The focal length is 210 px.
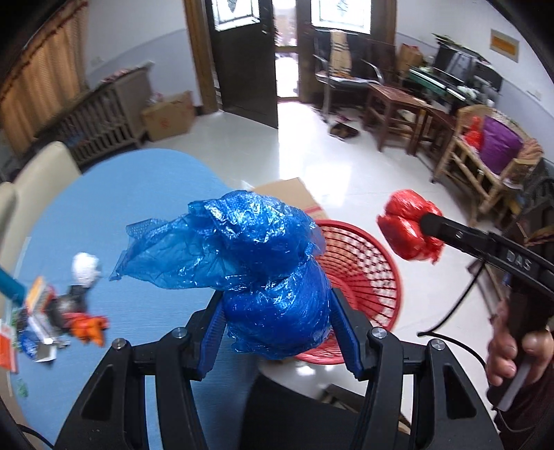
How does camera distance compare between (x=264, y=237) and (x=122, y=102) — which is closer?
(x=264, y=237)

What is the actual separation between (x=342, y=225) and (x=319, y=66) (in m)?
2.117

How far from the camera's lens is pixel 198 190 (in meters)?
0.364

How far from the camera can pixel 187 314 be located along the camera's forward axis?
0.234 meters

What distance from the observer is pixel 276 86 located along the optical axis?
1.364 meters

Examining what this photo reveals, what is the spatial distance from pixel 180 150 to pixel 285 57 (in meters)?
1.718

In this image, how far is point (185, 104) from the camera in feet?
5.553

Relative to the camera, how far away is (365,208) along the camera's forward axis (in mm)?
1119

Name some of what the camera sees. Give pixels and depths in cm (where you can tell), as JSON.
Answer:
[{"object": "blue-covered table", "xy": [114, 215], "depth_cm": 34.7}, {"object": "red bag", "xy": [409, 225], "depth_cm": 14.5}, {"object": "red mesh basket", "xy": [364, 263]}, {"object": "crumpled blue plastic bag", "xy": [256, 263], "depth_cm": 8.8}, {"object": "white paper ball", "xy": [85, 268]}, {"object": "orange scrap", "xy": [88, 325]}]

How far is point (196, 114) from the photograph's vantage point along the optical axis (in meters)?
2.036

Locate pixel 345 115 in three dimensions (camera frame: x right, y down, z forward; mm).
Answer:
(732, -1296, 1891)

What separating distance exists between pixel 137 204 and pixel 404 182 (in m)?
1.497

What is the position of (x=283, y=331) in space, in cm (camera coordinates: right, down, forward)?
(0.3, 4.2, 9.0)

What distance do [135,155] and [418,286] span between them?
1230 millimetres

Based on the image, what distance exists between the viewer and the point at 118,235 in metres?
0.315

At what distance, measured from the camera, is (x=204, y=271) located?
0.089 meters

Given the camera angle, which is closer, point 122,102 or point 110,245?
point 110,245

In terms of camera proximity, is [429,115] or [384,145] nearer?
[429,115]
